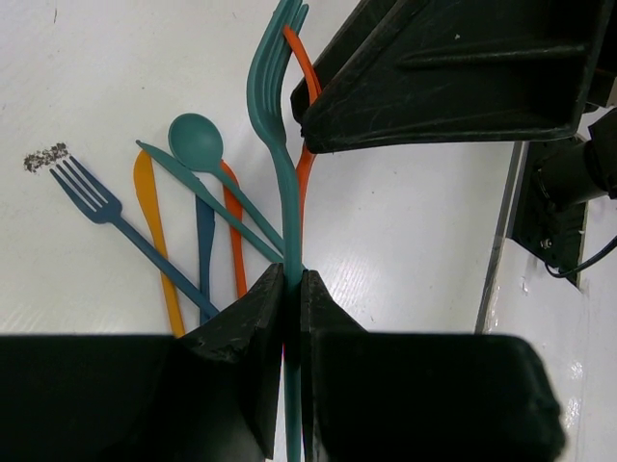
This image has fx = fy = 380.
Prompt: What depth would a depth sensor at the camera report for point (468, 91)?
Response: ~11.6 centimetres

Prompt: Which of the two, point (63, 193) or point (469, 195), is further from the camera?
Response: point (469, 195)

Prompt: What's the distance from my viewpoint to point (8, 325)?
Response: ~22.5 centimetres

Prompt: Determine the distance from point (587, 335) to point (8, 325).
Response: ~53.7 centimetres

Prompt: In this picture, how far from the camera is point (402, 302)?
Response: ~33.9 centimetres

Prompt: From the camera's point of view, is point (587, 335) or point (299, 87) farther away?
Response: point (587, 335)

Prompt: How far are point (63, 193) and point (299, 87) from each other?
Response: ~20.0 centimetres

